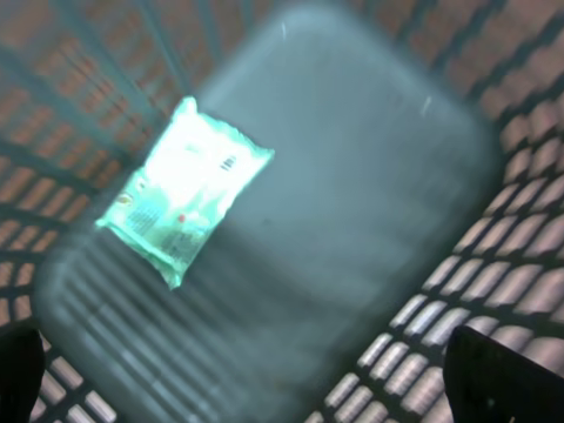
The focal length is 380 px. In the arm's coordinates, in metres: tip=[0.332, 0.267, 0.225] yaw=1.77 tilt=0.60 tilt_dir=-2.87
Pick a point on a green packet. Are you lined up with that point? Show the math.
Green packet: at (163, 215)
Where the gripper would land, going straight down: (248, 293)
Offset right in the image ≈ -0.063 m
Offset up in the image ≈ 0.058 m
Image right, in the arm's axes = (cos(yaw), sin(yaw)) = (cos(1.77), sin(1.77)) = (-0.198, 0.980)
Image up, in the arm's axes = (-sin(yaw), cos(yaw)) = (-0.980, -0.198)
Move = offset right * image right + offset up * image up = -0.063 * (-0.198, 0.980) + 0.058 * (-0.980, -0.198) = (-0.044, -0.073) m
Goal = tip + move = (0.332, 0.267) + (-0.044, -0.073) = (0.288, 0.194) m
Distance to move = sqrt((-0.044)^2 + (-0.073)^2) = 0.085 m
Lined up (within 0.02 m)? 0.085 >= 0.02, so no
